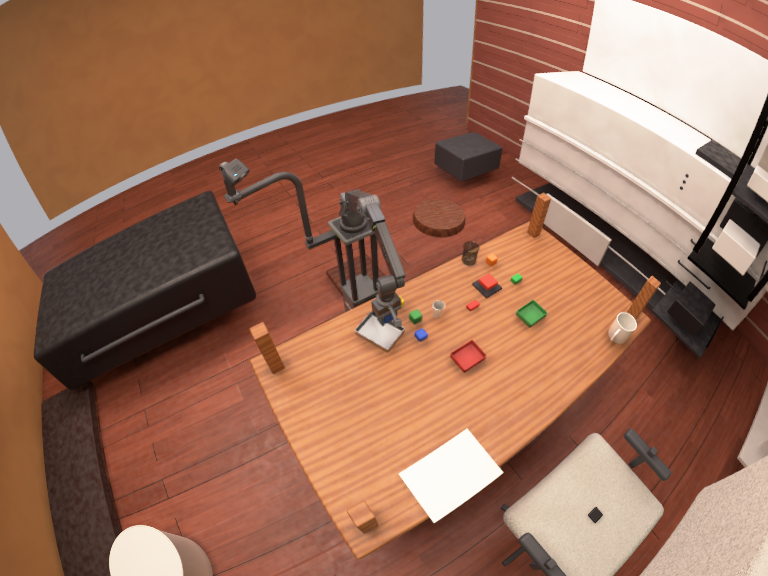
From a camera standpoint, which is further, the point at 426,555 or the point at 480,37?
the point at 480,37

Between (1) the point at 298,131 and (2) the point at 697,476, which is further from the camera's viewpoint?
(1) the point at 298,131

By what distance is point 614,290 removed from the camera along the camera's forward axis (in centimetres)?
157.8

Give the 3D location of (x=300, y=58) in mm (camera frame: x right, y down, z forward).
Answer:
(-1170, -3215, 4469)

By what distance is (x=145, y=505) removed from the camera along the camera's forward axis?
162.3 cm

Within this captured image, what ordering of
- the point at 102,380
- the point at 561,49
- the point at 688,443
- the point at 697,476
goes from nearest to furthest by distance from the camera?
the point at 697,476, the point at 688,443, the point at 102,380, the point at 561,49

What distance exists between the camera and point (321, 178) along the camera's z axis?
3741mm

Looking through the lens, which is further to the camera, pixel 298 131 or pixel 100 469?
pixel 298 131

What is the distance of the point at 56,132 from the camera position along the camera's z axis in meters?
3.11

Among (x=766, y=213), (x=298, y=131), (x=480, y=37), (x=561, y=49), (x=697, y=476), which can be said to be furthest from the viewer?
(x=298, y=131)

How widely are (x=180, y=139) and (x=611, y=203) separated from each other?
505.1 centimetres

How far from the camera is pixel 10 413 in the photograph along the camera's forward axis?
1534mm

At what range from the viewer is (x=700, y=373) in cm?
206.9

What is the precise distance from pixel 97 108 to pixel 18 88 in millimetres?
1177

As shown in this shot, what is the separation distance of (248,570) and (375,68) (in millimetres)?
6190

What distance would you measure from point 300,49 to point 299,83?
51.8 cm

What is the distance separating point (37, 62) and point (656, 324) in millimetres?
6839

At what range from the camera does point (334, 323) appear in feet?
4.92

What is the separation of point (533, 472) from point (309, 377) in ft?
4.52

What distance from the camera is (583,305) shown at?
1.52 meters

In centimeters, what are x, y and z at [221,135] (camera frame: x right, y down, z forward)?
(-228.0, -213.9, 460.7)

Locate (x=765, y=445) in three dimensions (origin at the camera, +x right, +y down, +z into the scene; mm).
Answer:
(2532, 1045, 1380)

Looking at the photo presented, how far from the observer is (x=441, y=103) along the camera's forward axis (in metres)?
5.17
